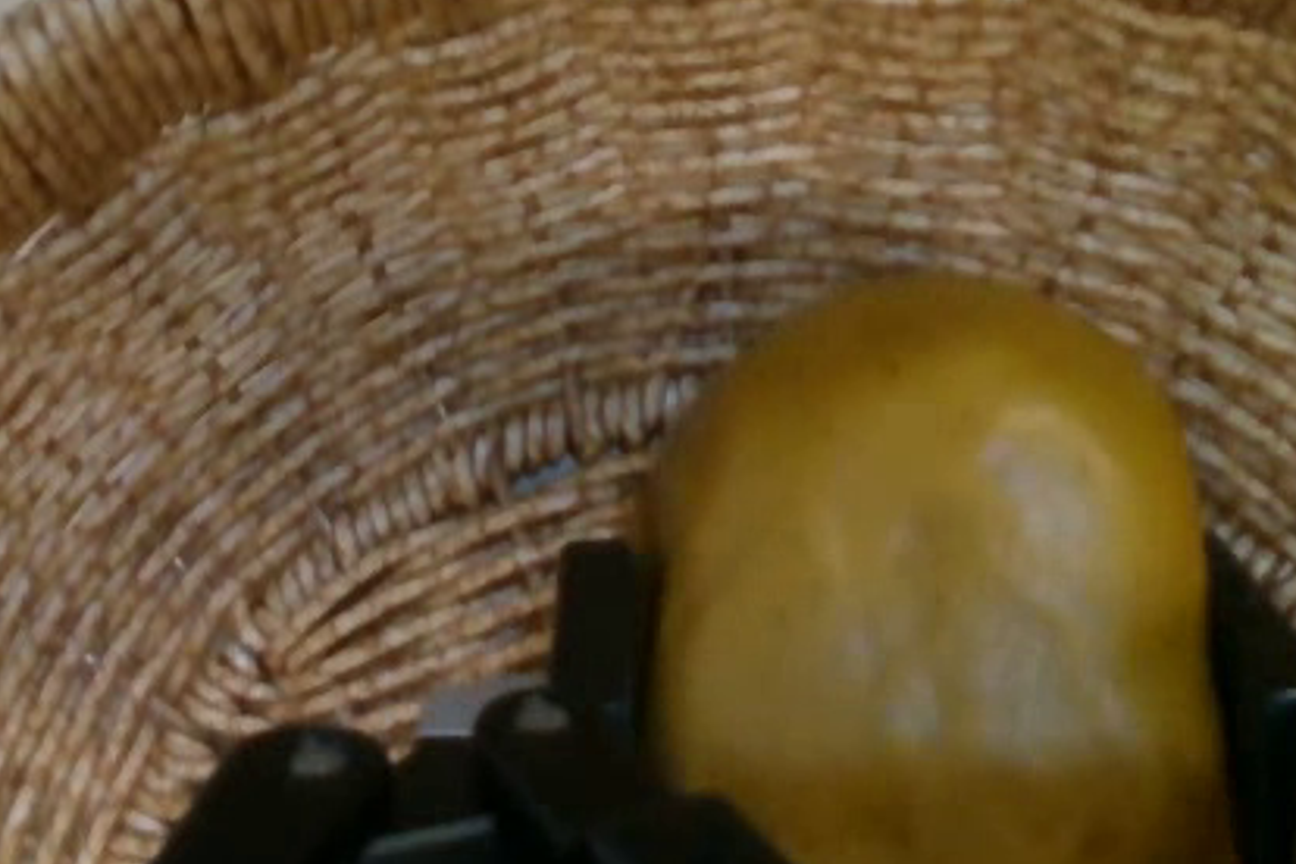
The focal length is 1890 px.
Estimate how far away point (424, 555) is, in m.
0.235
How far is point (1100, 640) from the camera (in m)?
0.154
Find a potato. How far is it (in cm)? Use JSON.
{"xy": [925, 489], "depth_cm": 15.9}
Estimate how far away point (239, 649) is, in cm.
23.7
